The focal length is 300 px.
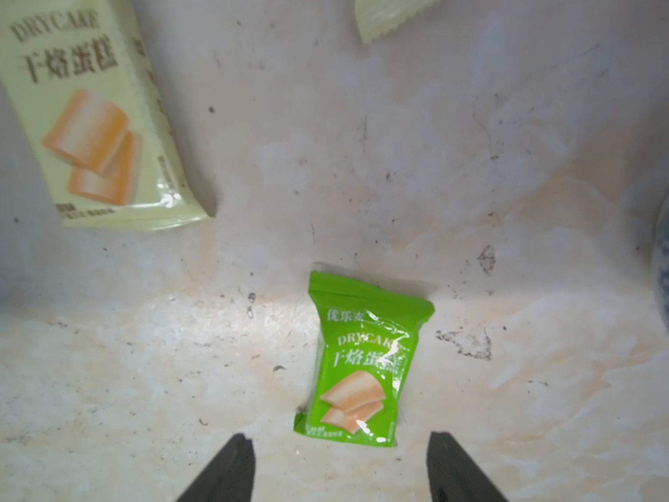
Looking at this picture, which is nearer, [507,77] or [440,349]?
[507,77]

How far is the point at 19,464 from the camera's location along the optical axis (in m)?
0.163

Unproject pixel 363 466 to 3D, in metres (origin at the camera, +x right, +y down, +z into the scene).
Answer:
(0.016, 0.111, 0.160)

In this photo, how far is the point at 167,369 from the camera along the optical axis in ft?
0.467

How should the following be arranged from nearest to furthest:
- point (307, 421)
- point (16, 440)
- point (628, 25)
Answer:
point (628, 25) < point (307, 421) < point (16, 440)

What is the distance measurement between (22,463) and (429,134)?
0.844 feet

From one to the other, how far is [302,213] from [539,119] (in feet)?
0.304

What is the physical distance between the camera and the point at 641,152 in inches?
4.35

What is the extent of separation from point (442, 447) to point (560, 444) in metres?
0.128

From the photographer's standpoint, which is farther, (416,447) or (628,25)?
(416,447)

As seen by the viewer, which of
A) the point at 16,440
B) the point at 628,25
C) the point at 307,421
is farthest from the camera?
the point at 16,440

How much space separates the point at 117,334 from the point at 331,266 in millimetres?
102

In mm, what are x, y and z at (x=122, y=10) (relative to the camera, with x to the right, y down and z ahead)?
(-65, -69, 97)

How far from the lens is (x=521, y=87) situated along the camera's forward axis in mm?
105

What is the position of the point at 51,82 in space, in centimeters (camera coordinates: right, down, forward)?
(-8.8, -4.9, 9.8)

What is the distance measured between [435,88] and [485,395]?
5.24 inches

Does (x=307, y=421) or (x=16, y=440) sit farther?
(x=16, y=440)

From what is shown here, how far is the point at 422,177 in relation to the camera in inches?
4.51

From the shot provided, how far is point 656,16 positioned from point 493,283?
0.097 m

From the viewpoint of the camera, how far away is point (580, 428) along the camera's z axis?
0.496 feet

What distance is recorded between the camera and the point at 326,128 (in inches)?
4.33

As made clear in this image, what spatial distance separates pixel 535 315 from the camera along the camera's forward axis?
0.131m

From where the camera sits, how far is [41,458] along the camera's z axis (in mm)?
161
